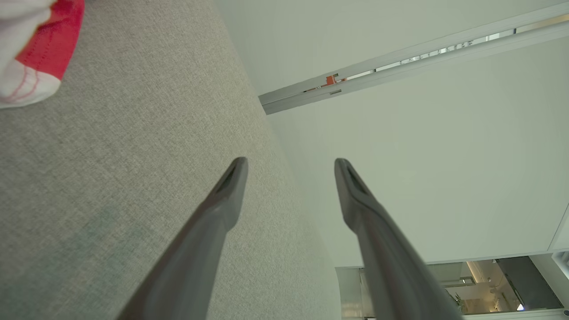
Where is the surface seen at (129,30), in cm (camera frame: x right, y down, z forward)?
(-11.7, -9.2, 16.0)

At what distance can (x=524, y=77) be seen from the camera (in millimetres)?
539

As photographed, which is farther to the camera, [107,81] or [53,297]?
[107,81]

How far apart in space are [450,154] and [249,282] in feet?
2.480

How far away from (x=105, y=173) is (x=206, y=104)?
0.396 feet

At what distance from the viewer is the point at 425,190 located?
0.788 m

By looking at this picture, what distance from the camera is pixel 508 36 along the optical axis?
49.1cm

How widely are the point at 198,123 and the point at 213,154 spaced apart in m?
0.033

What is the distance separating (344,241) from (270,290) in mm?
850

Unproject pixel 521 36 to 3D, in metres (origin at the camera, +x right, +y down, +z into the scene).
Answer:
(0.569, -0.278, 0.483)

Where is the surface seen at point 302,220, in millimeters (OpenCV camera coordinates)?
(38, 136, 436)

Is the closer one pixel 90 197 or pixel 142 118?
pixel 90 197

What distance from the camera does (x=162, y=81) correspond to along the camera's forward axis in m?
0.180

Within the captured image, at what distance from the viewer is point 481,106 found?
0.601 meters

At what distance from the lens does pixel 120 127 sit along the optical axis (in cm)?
14.1

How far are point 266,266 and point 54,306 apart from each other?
0.204m

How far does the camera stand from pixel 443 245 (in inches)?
36.22

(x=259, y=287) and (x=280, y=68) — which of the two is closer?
(x=259, y=287)

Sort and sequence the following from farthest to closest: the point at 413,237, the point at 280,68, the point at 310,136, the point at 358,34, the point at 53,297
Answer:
the point at 413,237 > the point at 310,136 > the point at 280,68 > the point at 358,34 > the point at 53,297

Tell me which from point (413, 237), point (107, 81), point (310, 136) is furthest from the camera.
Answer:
point (413, 237)

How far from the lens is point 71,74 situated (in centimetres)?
12.1

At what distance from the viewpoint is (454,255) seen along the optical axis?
37.01 inches

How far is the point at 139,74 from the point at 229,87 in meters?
0.125
